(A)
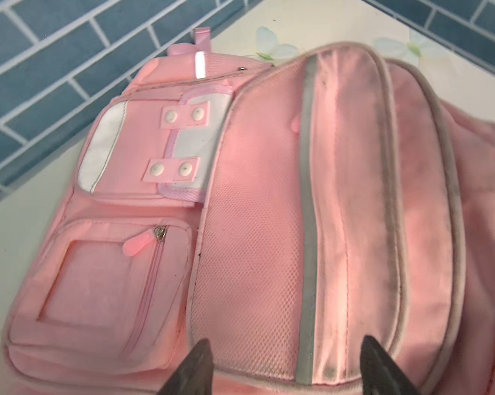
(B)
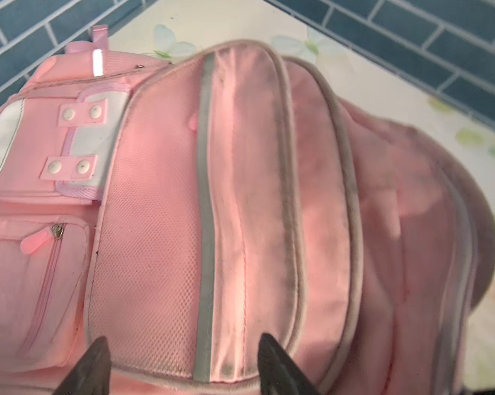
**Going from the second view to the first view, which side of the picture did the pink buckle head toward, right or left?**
right

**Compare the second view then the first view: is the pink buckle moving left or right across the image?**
right

